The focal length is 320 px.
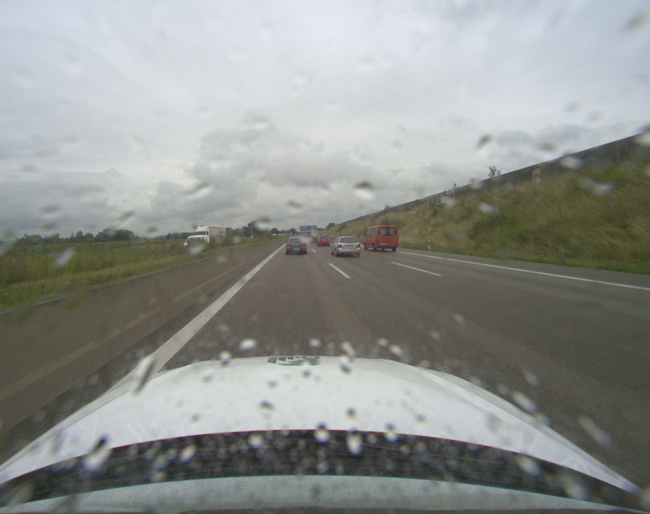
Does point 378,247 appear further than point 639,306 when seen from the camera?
Yes

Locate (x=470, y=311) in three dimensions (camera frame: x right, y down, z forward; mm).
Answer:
(2805, 1034, 6787)

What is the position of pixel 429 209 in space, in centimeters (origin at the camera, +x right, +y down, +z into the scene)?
(1739, -813, 5679)

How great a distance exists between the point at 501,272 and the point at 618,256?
8557mm

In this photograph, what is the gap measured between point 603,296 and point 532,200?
86.2ft

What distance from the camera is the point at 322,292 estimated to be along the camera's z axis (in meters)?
8.68

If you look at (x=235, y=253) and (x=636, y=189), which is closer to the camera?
(x=235, y=253)

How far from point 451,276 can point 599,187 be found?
20.5 m

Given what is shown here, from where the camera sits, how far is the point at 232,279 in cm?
1102

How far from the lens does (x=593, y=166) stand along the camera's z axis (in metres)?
29.3

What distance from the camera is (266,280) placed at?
36.6ft

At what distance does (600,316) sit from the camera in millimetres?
6436

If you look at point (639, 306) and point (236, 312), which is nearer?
point (236, 312)

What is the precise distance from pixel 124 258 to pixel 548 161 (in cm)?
3877

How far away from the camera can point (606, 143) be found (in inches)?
1103

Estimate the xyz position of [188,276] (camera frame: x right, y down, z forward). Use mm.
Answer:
(-3182, 442, 7146)

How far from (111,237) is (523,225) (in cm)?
2850

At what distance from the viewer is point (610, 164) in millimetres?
27477

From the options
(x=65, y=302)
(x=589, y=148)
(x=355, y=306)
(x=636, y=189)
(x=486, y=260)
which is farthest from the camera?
(x=589, y=148)

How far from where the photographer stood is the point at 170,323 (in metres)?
5.56

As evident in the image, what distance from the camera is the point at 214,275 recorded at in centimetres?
940

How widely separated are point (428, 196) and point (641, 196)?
4169 cm

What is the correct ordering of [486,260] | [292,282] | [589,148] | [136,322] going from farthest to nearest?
[589,148] → [486,260] → [292,282] → [136,322]
